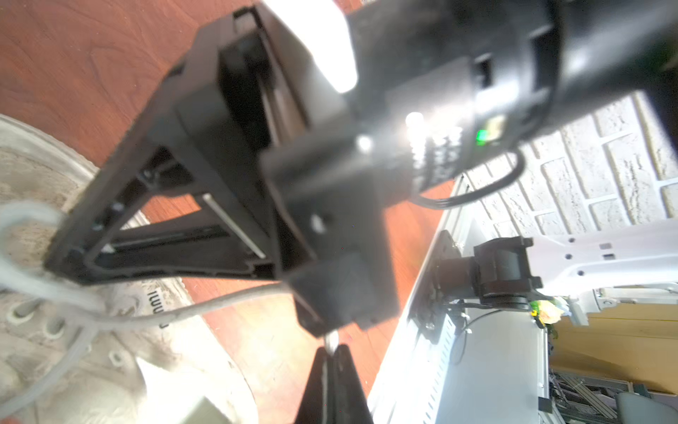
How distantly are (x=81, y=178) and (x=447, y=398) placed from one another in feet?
1.550

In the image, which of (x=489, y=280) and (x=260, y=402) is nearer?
(x=260, y=402)

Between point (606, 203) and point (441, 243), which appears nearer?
point (441, 243)

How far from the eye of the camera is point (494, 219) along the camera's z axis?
2.020 ft

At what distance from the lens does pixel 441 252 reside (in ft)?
1.407

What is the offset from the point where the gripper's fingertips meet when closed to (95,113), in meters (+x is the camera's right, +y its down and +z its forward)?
(-0.179, -0.125, 0.083)

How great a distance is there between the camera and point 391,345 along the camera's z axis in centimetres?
31.3

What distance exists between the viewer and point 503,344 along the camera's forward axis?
51.5 centimetres

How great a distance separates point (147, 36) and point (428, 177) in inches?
11.05

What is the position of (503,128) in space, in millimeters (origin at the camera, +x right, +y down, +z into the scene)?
(45, -22, 62)

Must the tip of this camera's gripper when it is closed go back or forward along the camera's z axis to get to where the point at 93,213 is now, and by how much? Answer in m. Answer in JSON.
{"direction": "back", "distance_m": 0.030}

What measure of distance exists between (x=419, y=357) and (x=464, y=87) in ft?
1.205

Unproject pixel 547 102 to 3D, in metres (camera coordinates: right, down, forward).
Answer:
(0.055, -0.028, 0.061)

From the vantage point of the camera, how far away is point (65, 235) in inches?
2.69

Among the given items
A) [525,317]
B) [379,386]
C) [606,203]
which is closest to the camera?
[379,386]

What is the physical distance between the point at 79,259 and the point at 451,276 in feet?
1.328

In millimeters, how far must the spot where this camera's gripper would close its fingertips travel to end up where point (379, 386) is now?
242

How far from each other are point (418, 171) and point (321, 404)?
0.065m

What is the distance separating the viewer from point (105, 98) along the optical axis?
0.602 ft

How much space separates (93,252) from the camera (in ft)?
0.244

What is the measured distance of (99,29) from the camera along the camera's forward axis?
7.52 inches

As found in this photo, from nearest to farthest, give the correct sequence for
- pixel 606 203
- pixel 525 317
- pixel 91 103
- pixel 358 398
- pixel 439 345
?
pixel 358 398 → pixel 91 103 → pixel 439 345 → pixel 606 203 → pixel 525 317

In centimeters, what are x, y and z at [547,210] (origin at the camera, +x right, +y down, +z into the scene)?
(48.4, -1.9, 53.7)

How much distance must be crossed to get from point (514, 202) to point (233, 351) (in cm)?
64.3

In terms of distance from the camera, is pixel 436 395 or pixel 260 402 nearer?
pixel 260 402

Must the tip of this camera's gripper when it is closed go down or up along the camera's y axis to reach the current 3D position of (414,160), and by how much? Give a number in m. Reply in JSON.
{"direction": "up", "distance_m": 0.064}

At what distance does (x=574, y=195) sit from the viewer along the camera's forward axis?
1.614 feet
